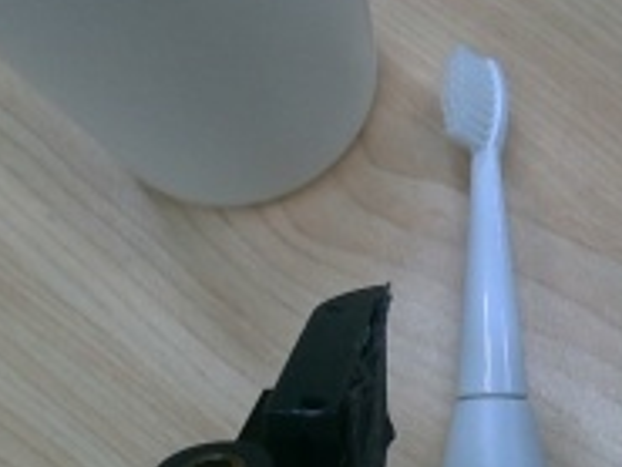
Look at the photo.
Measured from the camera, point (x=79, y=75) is 13.3 centimetres away.
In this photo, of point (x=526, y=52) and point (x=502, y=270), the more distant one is point (x=526, y=52).
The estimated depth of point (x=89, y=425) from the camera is 17.7 centimetres.
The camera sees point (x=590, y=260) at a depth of 16.3 centimetres.
